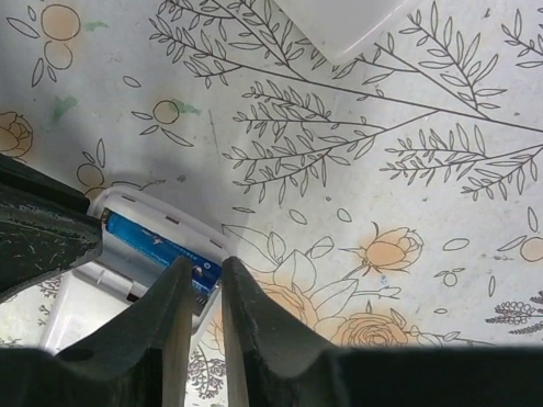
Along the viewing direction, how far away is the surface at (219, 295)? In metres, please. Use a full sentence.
In this image, the depth of the surface at (219, 295) is roughly 0.161 metres.
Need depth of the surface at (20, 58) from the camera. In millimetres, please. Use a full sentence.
Relative to the camera, the surface at (20, 58) sits at a depth of 146 millimetres.
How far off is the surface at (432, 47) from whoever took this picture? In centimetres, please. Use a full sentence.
From where the picture was taken, the surface at (432, 47) is about 14.7 centimetres away.
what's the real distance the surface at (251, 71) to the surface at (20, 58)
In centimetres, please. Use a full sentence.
distance from the surface at (251, 71) to the surface at (20, 58) is roughly 7.6 centimetres
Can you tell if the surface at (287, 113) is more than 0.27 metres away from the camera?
no
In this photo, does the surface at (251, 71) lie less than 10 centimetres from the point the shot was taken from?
no
